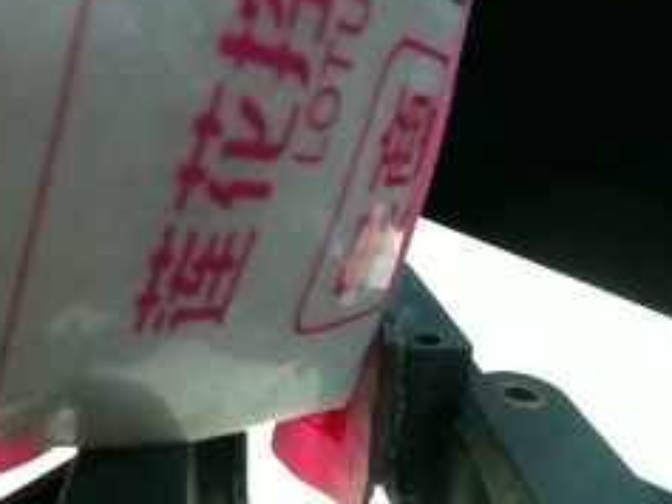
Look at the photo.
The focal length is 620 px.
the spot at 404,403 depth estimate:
7.6 cm
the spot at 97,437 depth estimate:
6.0 cm
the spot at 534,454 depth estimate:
6.5 cm
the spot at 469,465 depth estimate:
7.4 cm
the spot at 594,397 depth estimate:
31.5 cm
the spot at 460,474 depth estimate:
7.6 cm
